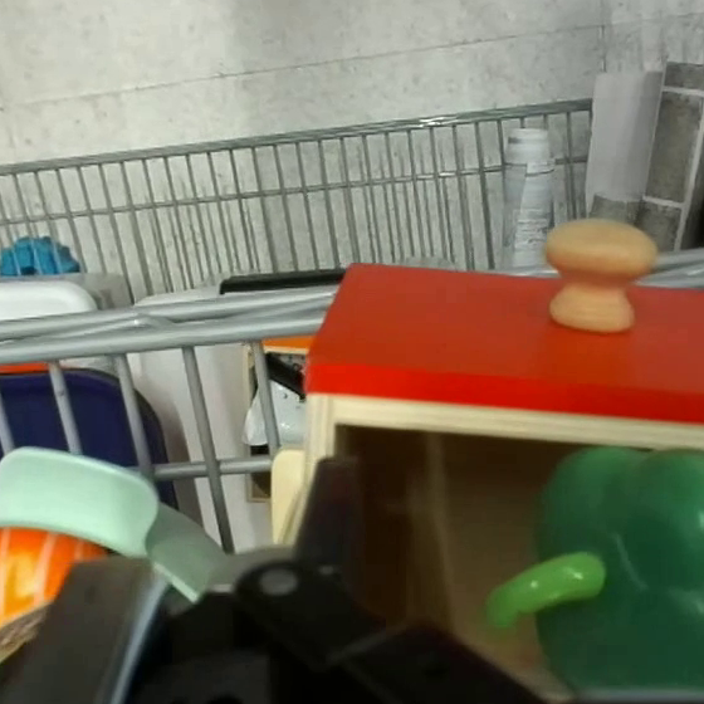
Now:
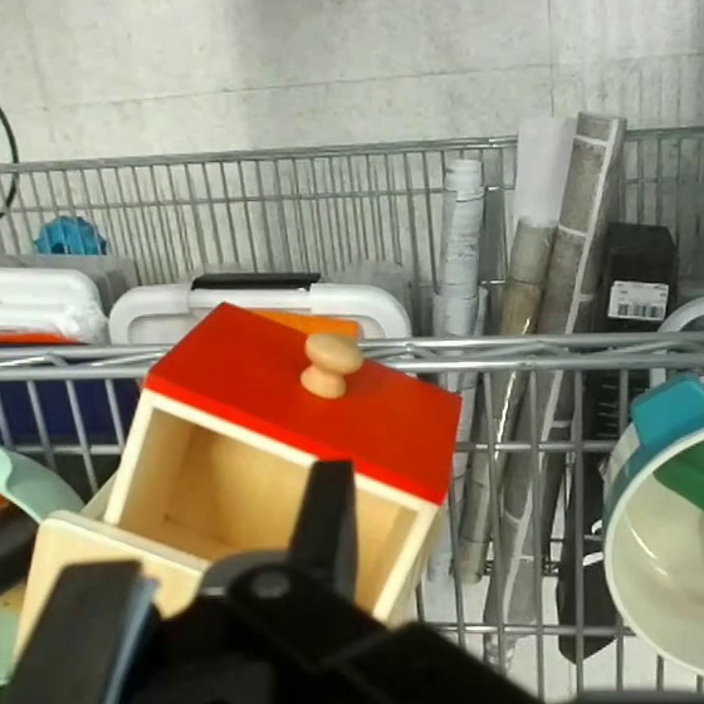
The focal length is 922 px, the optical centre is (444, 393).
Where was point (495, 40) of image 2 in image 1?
[538, 0]
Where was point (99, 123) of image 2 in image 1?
[69, 123]
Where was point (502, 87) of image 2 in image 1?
[547, 54]
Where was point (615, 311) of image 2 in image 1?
out of view
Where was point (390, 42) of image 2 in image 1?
[415, 7]
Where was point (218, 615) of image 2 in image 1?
on the gripper
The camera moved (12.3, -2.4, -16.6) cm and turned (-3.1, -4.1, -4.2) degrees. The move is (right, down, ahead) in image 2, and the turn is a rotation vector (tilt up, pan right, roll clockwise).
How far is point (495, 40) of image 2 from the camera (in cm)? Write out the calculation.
Same point in image 1: (538, 0)
Lens distortion: small
Without the rotation = (538, 0) rotated by (3.1, 4.1, 4.2) degrees = (640, -54)
Parallax in x = 640 - 495 = 145 px
Pixels from centre = 640 - 444 = 196 px
Depth = (focal length * move right - pixels from centre * move ahead) / parallax = (922 * 12.3 - 196 * (-16.6)) / 145 = (11340.6 - (-3253.6)) / 145 = 14594.2 / 145 = 100.6 cm
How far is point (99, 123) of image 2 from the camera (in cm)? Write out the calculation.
Same point in image 1: (69, 123)
Lens distortion: small
Without the rotation = (69, 123) rotated by (3.1, 4.1, 4.2) degrees = (160, 51)
Parallax in y = 51 - 123 = -72 px
Pixels from centre = 51 - 393 = -342 px
Depth = (focal length * move down - pixels from centre * move ahead) / parallax = (922 * (-2.4) - (-342) * (-16.6)) / (-72) = (-2212.8 - 5677.2) / (-72) = -7890 / (-72) = 109.6 cm
